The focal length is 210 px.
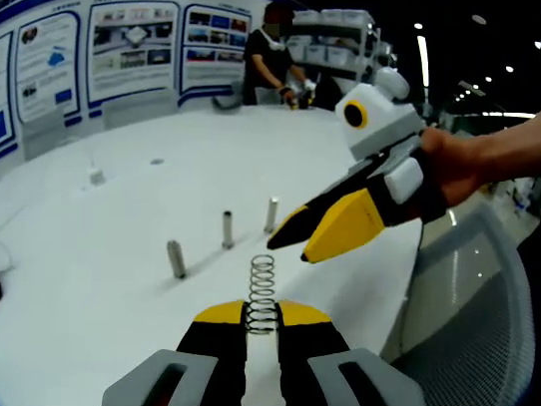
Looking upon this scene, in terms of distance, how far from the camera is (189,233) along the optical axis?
299 millimetres

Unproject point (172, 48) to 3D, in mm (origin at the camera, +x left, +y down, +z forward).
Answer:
(976, -1598, 1571)

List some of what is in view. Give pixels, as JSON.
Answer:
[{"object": "held spring", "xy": [263, 282]}, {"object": "blue wall posters", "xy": [132, 38]}]

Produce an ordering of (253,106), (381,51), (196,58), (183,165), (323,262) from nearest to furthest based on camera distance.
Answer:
(323,262)
(183,165)
(253,106)
(196,58)
(381,51)

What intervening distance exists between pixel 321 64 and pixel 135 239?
2.58m

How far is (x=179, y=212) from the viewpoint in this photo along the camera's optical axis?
33.7cm

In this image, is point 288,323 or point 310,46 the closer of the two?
point 288,323

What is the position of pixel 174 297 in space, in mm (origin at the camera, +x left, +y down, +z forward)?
(110, 110, 209)

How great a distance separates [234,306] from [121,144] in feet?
2.48

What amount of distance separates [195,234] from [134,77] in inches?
82.19

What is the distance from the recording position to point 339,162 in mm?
625

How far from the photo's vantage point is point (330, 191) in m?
0.19

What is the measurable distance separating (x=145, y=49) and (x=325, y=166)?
2.09 metres

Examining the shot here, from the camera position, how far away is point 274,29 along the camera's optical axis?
3.791ft

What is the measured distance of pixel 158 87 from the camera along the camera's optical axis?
1718mm

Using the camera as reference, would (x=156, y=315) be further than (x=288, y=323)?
Yes

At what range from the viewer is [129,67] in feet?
4.46

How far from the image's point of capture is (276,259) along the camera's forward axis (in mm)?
281
